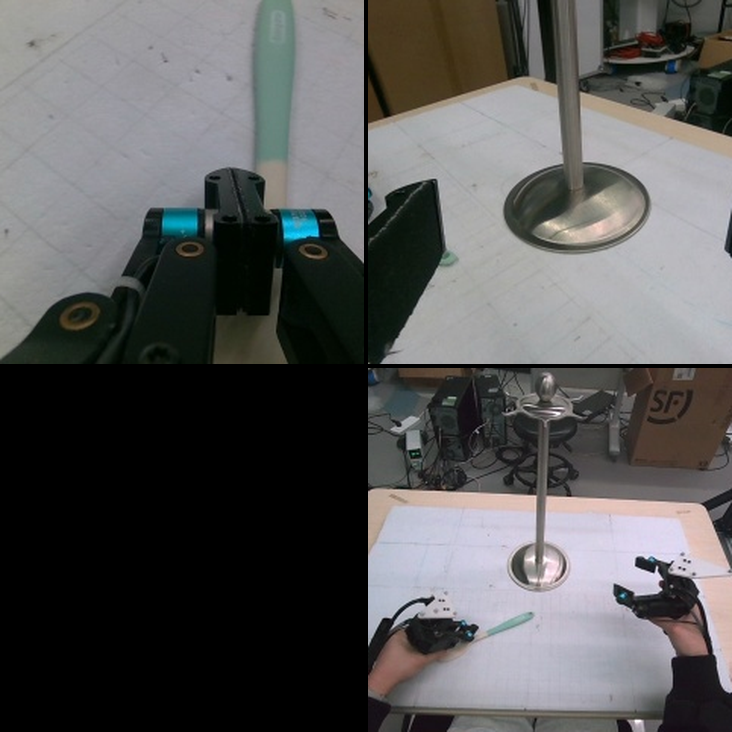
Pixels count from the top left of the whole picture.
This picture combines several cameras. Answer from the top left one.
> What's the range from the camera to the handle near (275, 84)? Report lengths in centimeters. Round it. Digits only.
14
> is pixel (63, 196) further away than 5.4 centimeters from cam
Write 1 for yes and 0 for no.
1
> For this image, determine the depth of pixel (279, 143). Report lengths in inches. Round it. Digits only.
5
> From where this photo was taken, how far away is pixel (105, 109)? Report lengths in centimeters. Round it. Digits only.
13
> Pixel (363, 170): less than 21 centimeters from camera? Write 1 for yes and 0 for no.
1
